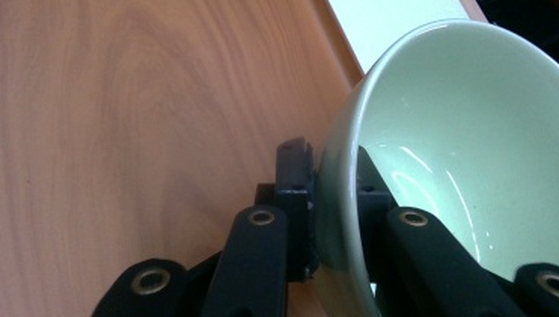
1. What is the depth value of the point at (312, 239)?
84 mm
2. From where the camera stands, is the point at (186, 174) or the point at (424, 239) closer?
the point at (424, 239)
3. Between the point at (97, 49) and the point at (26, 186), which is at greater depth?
the point at (97, 49)
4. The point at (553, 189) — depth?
136 mm
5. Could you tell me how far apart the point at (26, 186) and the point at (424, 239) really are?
145 mm
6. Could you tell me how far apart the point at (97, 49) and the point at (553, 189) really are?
219 mm
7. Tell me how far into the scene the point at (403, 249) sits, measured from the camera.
62 mm
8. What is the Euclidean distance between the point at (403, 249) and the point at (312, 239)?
27 mm
